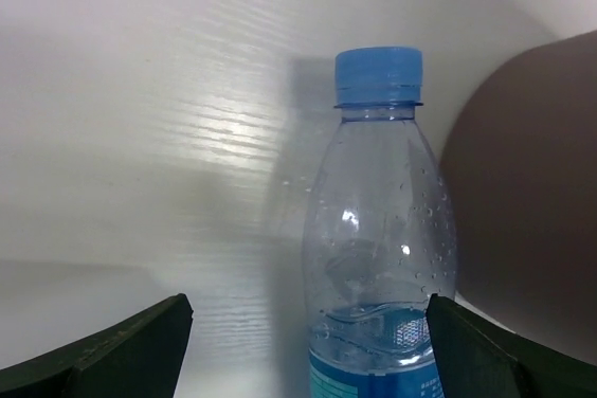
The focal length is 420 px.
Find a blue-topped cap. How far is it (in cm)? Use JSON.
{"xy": [372, 74], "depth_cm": 14.2}
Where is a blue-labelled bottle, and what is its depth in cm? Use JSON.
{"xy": [379, 242], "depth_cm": 16.0}
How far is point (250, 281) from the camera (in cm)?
18.7
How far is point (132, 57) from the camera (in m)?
0.145
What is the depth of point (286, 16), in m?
0.162
